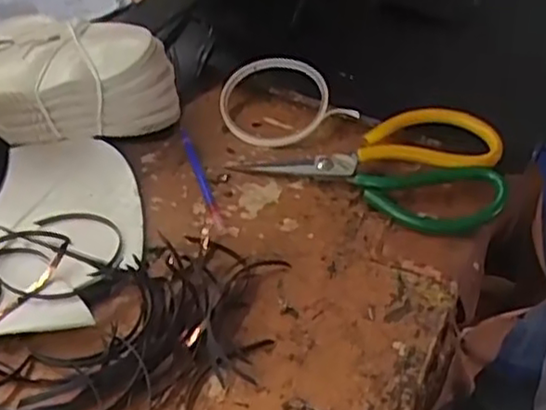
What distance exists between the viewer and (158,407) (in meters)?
0.36

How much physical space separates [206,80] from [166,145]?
0.08 metres

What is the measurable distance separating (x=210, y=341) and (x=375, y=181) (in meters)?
0.17

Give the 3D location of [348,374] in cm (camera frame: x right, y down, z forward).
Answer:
(4.2, 9.3, 37.7)

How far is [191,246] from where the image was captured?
0.44 metres

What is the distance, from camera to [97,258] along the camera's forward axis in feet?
1.40

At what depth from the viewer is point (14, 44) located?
1.624 ft

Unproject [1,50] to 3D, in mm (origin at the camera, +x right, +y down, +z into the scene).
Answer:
(-193, -109, 492)

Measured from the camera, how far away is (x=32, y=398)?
1.163 ft

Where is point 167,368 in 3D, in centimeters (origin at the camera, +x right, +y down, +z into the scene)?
(-5.7, 8.8, 37.2)

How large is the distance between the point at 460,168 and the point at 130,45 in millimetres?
246

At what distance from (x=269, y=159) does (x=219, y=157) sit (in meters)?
0.04

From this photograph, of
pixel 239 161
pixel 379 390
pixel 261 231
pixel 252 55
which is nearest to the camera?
pixel 379 390

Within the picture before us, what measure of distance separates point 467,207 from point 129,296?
23.2 centimetres

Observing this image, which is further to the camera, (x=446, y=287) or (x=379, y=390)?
(x=446, y=287)

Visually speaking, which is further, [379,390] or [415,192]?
[415,192]

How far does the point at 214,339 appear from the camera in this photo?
379 mm

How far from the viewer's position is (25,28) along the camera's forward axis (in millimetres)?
516

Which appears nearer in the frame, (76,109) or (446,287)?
(446,287)

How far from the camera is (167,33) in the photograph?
58.5cm

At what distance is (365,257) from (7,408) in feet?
0.74

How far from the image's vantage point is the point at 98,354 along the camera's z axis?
0.37 m

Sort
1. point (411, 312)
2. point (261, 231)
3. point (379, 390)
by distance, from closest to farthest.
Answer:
point (379, 390), point (411, 312), point (261, 231)
